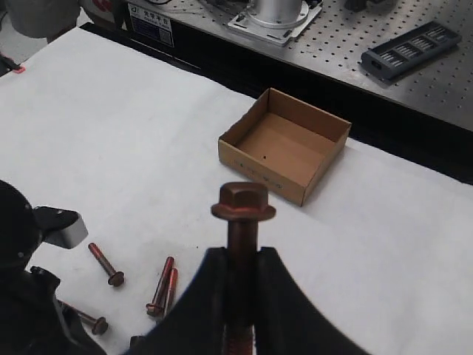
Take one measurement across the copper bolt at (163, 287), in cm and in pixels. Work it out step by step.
Physical size ≈ 6.9 cm
Opposite edges: (151, 315), (174, 262)
Apparent size = √((174 − 151)² + (315 − 262)²) = 58 px
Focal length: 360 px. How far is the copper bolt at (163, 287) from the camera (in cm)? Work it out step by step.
Depth = focal length × physical size ÷ apparent size = 360 × 6.9 ÷ 58 = 42.8 cm
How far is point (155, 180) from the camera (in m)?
0.553
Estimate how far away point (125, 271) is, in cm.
46.8
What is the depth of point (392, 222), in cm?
50.9
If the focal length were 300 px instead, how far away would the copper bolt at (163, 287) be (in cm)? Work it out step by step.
Depth = focal length × physical size ÷ apparent size = 300 × 6.9 ÷ 58 = 35.7 cm
